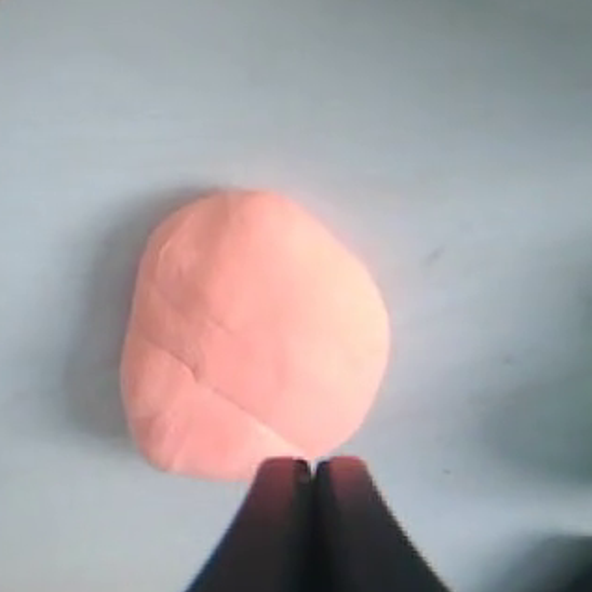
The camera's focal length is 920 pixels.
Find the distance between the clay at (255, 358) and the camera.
About 16 centimeters.

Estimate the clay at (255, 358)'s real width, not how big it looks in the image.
About 5 centimeters.

